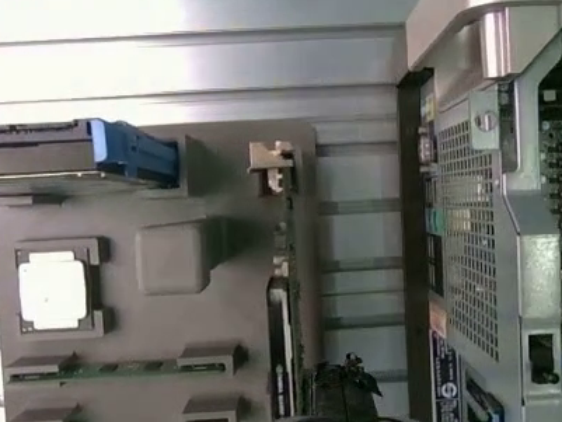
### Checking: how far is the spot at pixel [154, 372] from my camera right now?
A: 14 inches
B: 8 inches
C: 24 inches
A

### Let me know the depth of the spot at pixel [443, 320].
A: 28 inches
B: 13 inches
B

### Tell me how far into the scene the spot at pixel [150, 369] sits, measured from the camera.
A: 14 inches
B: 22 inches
A

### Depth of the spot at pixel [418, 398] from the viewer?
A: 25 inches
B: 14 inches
B

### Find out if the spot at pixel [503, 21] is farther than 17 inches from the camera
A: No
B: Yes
A

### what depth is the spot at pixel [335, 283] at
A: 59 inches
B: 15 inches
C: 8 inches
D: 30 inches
B

